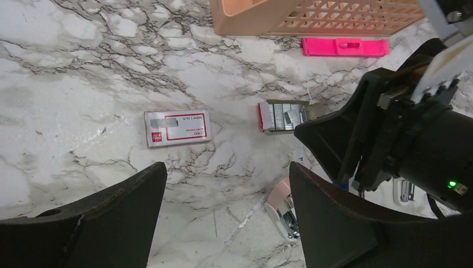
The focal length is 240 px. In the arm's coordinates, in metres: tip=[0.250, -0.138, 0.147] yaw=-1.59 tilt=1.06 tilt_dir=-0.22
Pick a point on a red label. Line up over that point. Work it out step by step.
Red label: pixel (157, 136)
Going straight down, the gripper lands at: (190, 171)
Gap right in the image ≈ -0.039 m
Gap up in the image ≈ 0.035 m
Image right, in the arm's axes = (cos(yaw), sin(yaw)) = (cos(-1.59), sin(-1.59)) = (-0.019, -1.000)
Image up, in the arm's axes = (-sin(yaw), cos(yaw)) = (1.000, -0.019)
Move = gap right × image right + gap up × image up = -0.039 × (-0.019, -1.000) + 0.035 × (1.000, -0.019) = (0.036, 0.038) m
Goal = tip + move = (0.250, -0.138) + (0.036, 0.038) = (0.286, -0.100) m
Length of the move = √(0.036² + 0.038²) = 0.052 m
Lined up already (within 0.02 m)? 0.052 ≥ 0.02, so no
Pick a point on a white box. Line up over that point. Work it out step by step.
White box: pixel (174, 127)
Going straight down, the gripper lands at: (190, 171)
Gap right in the image ≈ -0.021 m
Gap up in the image ≈ 0.047 m
Image right, in the arm's axes = (cos(yaw), sin(yaw)) = (cos(-1.59), sin(-1.59)) = (-0.019, -1.000)
Image up, in the arm's axes = (-sin(yaw), cos(yaw)) = (1.000, -0.019)
Move = gap right × image right + gap up × image up = -0.021 × (-0.019, -1.000) + 0.047 × (1.000, -0.019) = (0.047, 0.020) m
Goal = tip + move = (0.250, -0.138) + (0.047, 0.020) = (0.297, -0.118) m
Length of the move = √(0.047² + 0.020²) = 0.051 m
Lined up already (within 0.02 m)? 0.051 ≥ 0.02, so no
